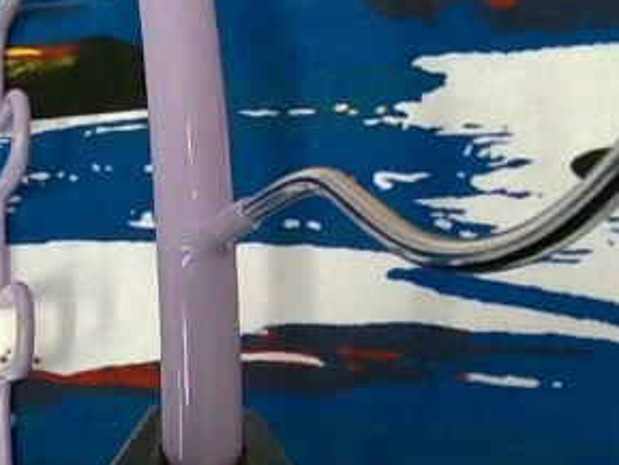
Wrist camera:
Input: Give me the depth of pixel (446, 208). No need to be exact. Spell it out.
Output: nineteen centimetres
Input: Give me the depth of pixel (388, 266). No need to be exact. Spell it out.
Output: nineteen centimetres
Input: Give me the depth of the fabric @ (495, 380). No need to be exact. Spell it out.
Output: eighteen centimetres
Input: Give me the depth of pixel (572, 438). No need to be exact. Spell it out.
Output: seventeen centimetres
